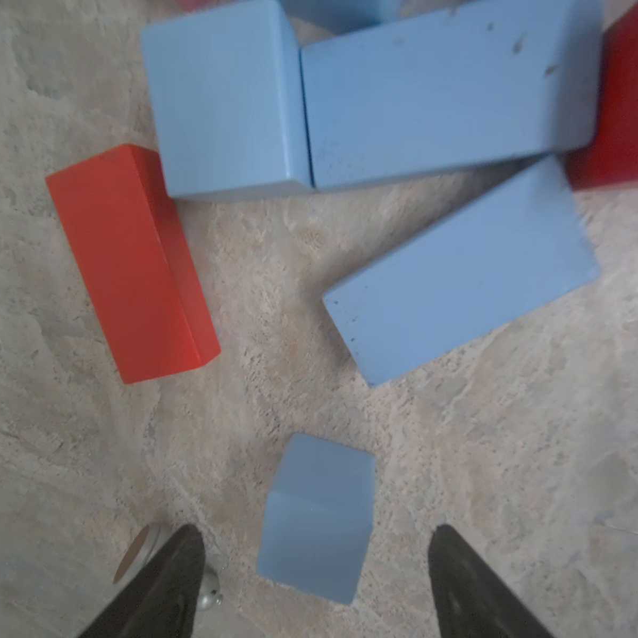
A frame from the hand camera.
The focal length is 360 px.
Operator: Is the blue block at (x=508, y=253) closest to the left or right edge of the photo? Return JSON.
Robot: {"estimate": "right"}
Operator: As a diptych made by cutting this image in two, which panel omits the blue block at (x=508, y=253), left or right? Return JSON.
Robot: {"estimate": "left"}
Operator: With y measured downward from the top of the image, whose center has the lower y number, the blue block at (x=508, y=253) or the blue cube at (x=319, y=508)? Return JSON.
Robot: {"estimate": "the blue block"}
